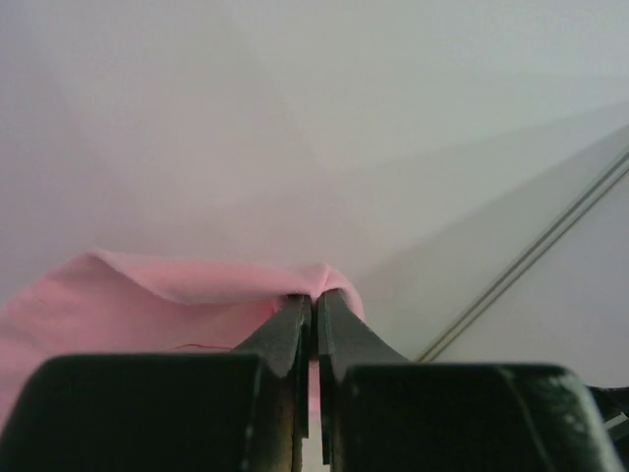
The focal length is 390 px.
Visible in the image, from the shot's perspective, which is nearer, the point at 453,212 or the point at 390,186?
the point at 390,186

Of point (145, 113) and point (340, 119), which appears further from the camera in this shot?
point (340, 119)

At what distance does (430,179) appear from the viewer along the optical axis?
629 mm

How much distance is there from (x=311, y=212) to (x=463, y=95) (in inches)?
10.89

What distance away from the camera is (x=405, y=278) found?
78.8 cm

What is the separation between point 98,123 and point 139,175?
7.5 cm

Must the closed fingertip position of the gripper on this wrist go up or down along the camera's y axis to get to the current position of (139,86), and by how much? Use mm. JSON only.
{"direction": "up", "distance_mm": 179}

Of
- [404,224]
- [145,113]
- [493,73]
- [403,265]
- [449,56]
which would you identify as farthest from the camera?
[403,265]

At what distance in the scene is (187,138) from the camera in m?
0.458

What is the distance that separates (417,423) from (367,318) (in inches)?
32.66

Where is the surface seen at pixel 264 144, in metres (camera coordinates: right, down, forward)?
(-0.071, -0.120, 0.496)

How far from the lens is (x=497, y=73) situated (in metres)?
0.537

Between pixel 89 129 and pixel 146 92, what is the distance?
0.075m

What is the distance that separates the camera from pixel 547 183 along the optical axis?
73.1 centimetres

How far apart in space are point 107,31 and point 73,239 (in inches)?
10.46

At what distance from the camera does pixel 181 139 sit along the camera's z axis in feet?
1.497

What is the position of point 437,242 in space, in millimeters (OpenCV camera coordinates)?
(228, 9, 745)

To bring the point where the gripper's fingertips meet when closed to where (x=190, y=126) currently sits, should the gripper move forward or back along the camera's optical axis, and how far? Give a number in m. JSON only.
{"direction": "forward", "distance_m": 0.301}

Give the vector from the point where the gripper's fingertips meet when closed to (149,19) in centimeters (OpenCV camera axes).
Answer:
(-16.4, -23.0, 22.1)

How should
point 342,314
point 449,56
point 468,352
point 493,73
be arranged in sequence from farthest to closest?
point 468,352 > point 493,73 > point 449,56 > point 342,314

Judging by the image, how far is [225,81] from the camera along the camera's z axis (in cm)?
43.0

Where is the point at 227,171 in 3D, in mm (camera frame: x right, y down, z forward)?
(-121, -86, 503)

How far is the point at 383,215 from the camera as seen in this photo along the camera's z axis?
65.1 centimetres

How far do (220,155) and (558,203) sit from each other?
0.682m

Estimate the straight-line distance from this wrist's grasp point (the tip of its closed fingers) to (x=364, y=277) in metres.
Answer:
0.603

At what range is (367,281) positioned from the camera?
755mm

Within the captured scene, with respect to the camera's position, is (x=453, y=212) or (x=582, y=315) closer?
(x=453, y=212)
